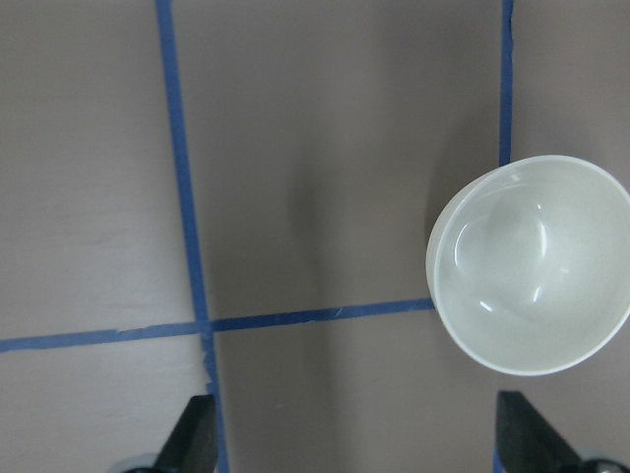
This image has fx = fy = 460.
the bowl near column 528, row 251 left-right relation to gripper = Right.
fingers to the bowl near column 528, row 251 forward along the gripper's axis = 211 mm.
